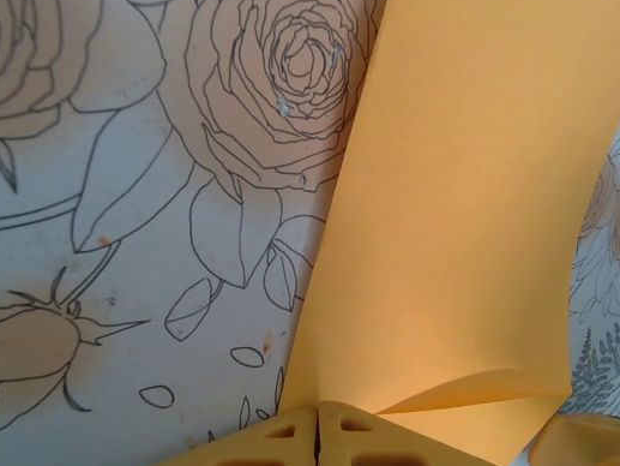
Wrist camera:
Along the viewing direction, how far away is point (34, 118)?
0.053 m

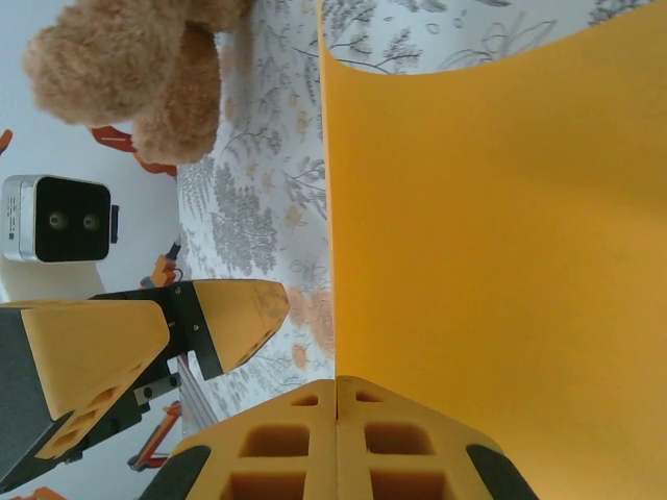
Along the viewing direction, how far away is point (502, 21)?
0.143 m

